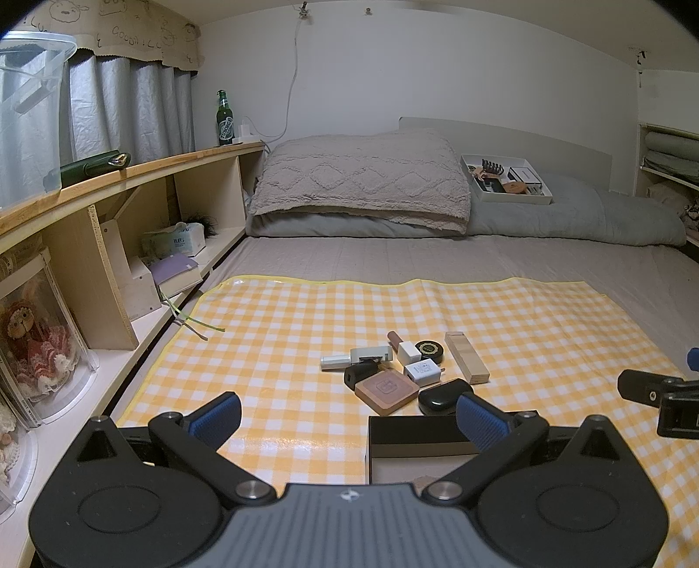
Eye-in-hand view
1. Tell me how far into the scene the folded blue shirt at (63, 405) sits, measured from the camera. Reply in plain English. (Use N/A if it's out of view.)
N/A
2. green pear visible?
no
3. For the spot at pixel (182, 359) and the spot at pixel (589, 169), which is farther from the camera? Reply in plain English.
The spot at pixel (589, 169) is more distant.
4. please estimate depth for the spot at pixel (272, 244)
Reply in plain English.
The camera is 967 millimeters from the spot at pixel (272, 244).
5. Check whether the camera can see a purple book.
yes
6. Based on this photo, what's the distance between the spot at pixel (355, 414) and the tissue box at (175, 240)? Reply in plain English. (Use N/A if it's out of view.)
I'd say 707 millimeters.
